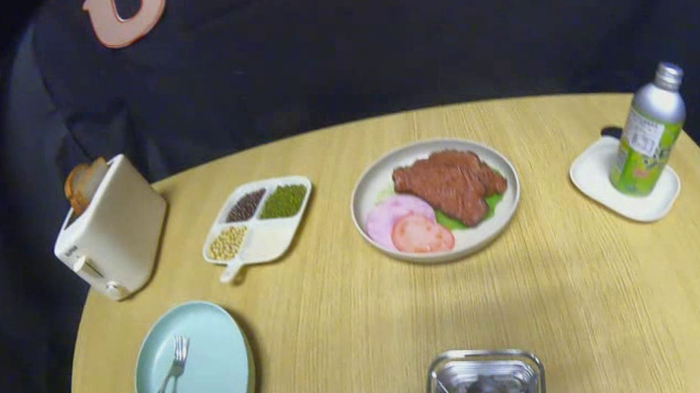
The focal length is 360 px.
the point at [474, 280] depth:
33.7 cm
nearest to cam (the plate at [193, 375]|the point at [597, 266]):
the point at [597, 266]
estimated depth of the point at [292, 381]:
32.3 cm
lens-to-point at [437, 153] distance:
47.7 cm
